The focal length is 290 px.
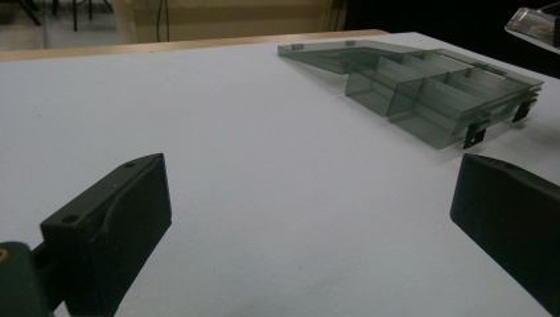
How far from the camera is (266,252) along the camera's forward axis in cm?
15.7

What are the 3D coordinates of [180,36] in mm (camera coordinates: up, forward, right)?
(629, 1466, -513)

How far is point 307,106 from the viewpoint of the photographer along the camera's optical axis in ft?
0.998

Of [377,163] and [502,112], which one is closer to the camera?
[377,163]

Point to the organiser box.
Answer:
(423, 90)

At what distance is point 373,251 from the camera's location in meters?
0.166

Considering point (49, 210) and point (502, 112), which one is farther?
point (502, 112)

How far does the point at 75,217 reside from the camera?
0.061 meters

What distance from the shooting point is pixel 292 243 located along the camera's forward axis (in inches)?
6.46

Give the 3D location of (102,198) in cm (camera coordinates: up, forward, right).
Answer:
(-0.9, 6.7, -4.2)

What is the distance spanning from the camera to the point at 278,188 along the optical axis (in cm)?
19.9

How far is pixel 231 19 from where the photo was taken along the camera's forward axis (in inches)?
61.05

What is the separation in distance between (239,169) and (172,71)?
0.189 meters

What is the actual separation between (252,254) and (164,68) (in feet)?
0.889

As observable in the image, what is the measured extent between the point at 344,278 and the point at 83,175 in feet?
0.574

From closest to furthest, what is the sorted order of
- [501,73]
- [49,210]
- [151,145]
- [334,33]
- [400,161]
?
[49,210] < [151,145] < [400,161] < [501,73] < [334,33]

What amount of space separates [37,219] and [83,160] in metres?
0.053

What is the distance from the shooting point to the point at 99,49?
15.77 inches
